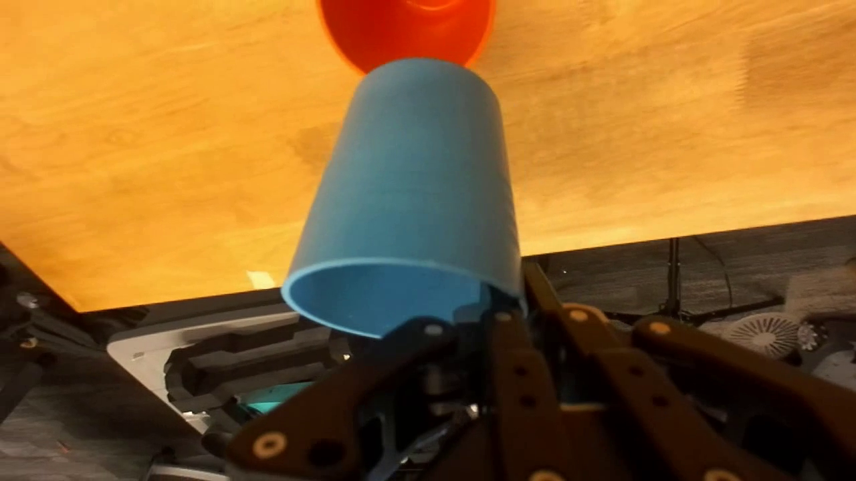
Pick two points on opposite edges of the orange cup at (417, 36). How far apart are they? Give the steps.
Real size ≈ 7.4 cm
Opposite edges: (329, 36), (487, 36)
Apparent size = 487 - 329 = 158 px
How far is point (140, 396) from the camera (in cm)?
234.6
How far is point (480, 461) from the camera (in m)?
0.083
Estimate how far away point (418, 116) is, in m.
0.161
